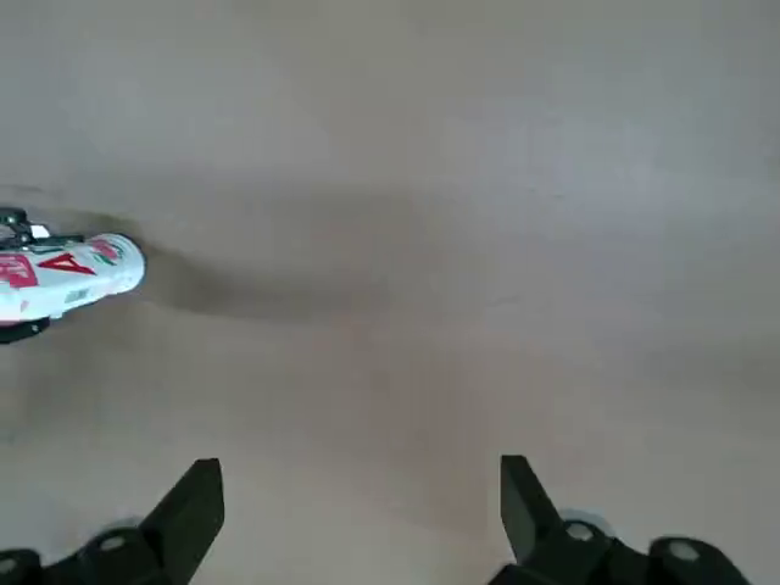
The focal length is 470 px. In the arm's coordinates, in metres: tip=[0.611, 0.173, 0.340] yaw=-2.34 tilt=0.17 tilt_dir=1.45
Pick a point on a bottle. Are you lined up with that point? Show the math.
Bottle: at (79, 277)
Going straight down, the gripper lands at: (427, 279)
Error right in the image: about -0.305 m
Error up in the image: about 0.016 m
Image right, in the arm's axes = (cos(yaw), sin(yaw)) = (cos(-2.34), sin(-2.34)) = (-0.696, -0.718)
Image up, in the arm's axes = (-sin(yaw), cos(yaw)) = (0.718, -0.696)
Move = error right * image right + error up * image up = -0.305 * (-0.696, -0.718) + 0.016 * (0.718, -0.696) = (0.224, 0.208) m
New position = tip + move = (0.611, 0.173) + (0.224, 0.208) = (0.835, 0.381) m
Distance to move = sqrt(0.224^2 + 0.208^2) = 0.306 m
Lined up (within 0.02 m)? 0.306 >= 0.02, so no
